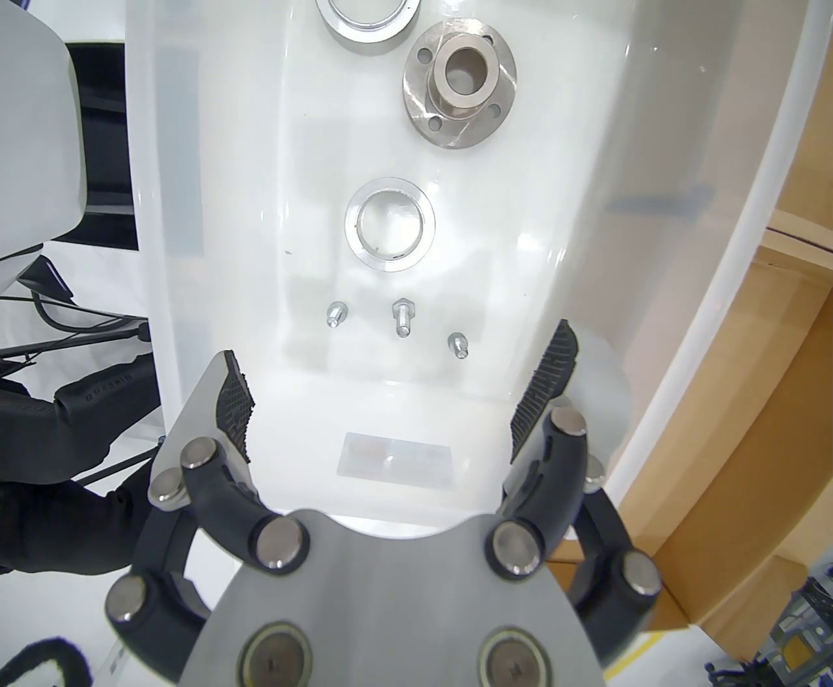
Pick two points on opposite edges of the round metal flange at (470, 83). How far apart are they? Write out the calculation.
Real span: about 5.6 cm
Endpoints: (403, 83), (516, 83)
Span in pixels = 516 - 403 = 113 px
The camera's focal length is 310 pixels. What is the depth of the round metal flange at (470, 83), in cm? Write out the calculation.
Distance = focal length * real span / span in pixels = 310 * 5.6 / 113 = 15.4 cm
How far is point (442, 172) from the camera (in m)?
0.171
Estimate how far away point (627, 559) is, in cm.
6.3
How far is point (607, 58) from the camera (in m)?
0.145
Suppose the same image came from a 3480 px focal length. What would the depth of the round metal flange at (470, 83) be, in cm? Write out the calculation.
Distance = focal length * real span / span in pixels = 3480 * 5.6 / 113 = 172.5 cm
